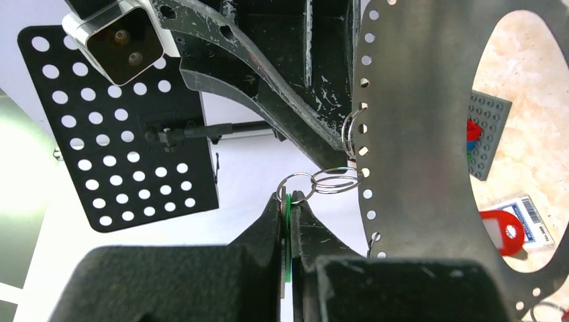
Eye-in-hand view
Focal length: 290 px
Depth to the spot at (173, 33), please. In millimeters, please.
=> 166 mm
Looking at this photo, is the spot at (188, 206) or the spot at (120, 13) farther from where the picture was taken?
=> the spot at (188, 206)
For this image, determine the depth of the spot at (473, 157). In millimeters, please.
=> 463 mm
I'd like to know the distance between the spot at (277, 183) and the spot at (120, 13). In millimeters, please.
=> 773 mm
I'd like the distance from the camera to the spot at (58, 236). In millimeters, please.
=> 775 mm
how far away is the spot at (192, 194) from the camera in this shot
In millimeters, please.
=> 645 mm
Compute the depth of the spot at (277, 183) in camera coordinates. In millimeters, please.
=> 916 mm
